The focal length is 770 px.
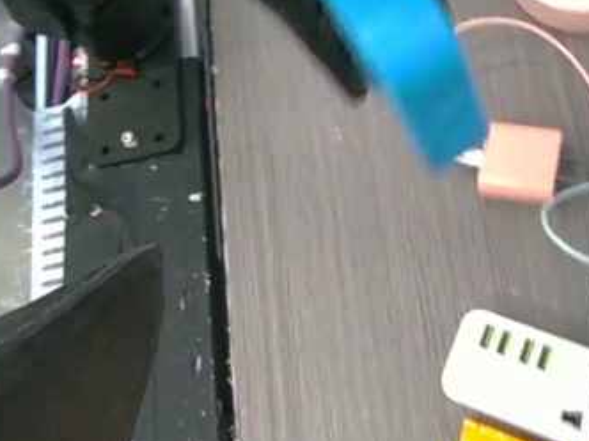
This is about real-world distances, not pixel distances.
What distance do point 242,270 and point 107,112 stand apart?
0.501 feet

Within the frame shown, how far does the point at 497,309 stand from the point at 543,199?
6.8 cm

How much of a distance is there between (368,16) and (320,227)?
1.099 ft

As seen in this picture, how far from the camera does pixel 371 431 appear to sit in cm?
43.7

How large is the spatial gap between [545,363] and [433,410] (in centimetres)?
7.4

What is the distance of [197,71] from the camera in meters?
0.536

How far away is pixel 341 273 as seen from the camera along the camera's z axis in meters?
0.466

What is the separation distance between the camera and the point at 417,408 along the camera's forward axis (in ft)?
1.411

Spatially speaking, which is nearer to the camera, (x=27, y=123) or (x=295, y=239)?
(x=295, y=239)

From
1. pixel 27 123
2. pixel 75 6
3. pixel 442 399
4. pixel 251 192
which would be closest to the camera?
pixel 442 399

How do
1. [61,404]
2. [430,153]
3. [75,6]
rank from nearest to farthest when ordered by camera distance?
1. [61,404]
2. [430,153]
3. [75,6]

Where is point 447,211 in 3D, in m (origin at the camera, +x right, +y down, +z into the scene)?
(0.092, -0.005, 0.451)

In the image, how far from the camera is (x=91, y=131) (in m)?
0.546

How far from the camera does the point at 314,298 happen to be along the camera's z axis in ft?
1.536

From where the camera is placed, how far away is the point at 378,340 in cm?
44.8

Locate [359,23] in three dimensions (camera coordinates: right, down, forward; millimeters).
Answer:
(13, -38, 147)

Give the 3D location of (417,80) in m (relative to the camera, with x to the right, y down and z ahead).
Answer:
(0.024, -0.028, 0.148)

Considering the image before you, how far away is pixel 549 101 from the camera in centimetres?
44.5

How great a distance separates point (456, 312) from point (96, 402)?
33.7 cm

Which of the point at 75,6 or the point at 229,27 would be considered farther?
the point at 229,27

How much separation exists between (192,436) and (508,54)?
0.990ft

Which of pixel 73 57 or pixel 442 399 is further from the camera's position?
pixel 73 57

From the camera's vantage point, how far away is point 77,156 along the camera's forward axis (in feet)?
1.814
